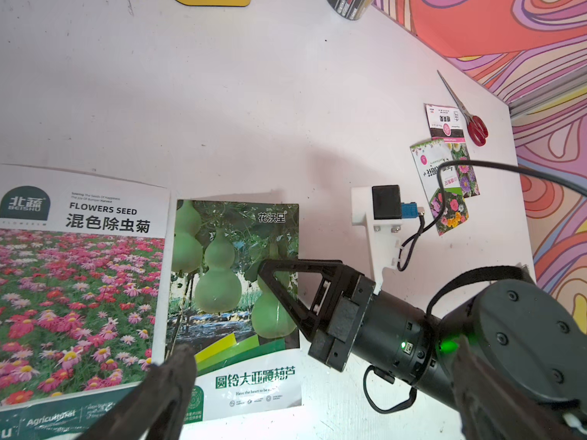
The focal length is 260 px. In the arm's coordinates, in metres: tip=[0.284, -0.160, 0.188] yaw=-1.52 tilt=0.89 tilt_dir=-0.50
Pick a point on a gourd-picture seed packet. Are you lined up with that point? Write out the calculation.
Gourd-picture seed packet: at (228, 291)
Spot straight below the gripper: (216, 316)
Offset right in the picture ≈ 0.009 m
Offset up in the picture ≈ 0.021 m
Picture right, in the arm's axes = (cos(yaw), sin(yaw)) = (cos(-1.52), sin(-1.52)) = (0.051, -0.999)
Picture up, in the arm's axes = (-sin(yaw), cos(yaw)) = (0.999, 0.051)
Move = offset right · picture right + offset up · picture up = 0.009 · (0.051, -0.999) + 0.021 · (0.999, 0.051) = (0.021, -0.008) m
New position = tip + move = (0.284, -0.160) + (0.021, -0.008) = (0.305, -0.168) m
Distance to move = √(0.021² + (-0.008)²) = 0.022 m
Lined up (within 0.02 m)? 0.022 ≥ 0.02, so no
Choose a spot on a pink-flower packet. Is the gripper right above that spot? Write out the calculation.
Pink-flower packet: at (56, 298)
Spot straight below the gripper: (216, 316)
Offset right in the picture ≈ -0.109 m
Offset up in the picture ≈ 0.017 m
Picture right, in the arm's axes = (cos(yaw), sin(yaw)) = (cos(-1.52), sin(-1.52)) = (0.051, -0.999)
Picture up, in the arm's axes = (-sin(yaw), cos(yaw)) = (0.999, 0.051)
Move = offset right · picture right + offset up · picture up = -0.109 · (0.051, -0.999) + 0.017 · (0.999, 0.051) = (0.011, 0.110) m
New position = tip + move = (0.284, -0.160) + (0.011, 0.110) = (0.295, -0.050) m
Distance to move = √(0.011² + 0.110²) = 0.111 m
Lined up (within 0.02 m)? 0.111 ≥ 0.02, so no
